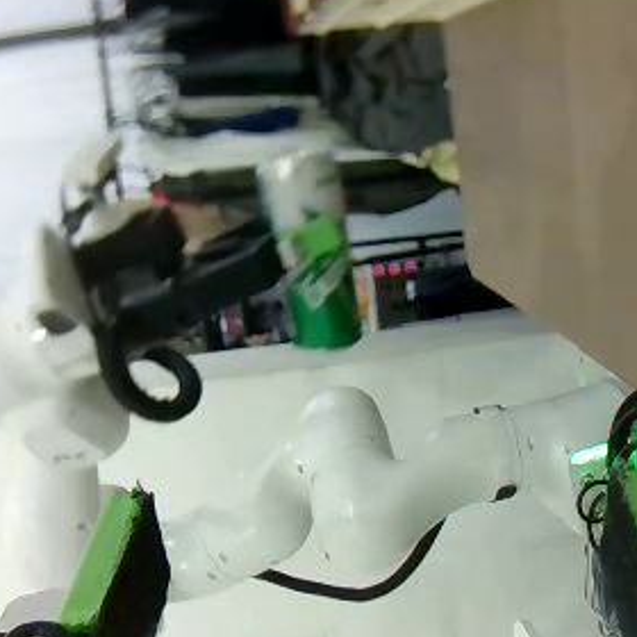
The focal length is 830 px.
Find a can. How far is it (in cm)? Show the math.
Location: (303, 205)
Edges: (293, 153), (332, 350)
Size in pixels = √((332 - 293)² + (350 - 153)²) = 201 px
True size ≈ 13.2 cm
Depth = focal length × true size / size in pixels = 830 × 13.2 / 201 = 54.5 cm
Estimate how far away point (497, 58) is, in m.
0.876
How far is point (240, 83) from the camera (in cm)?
187.3
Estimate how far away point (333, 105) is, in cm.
183.2
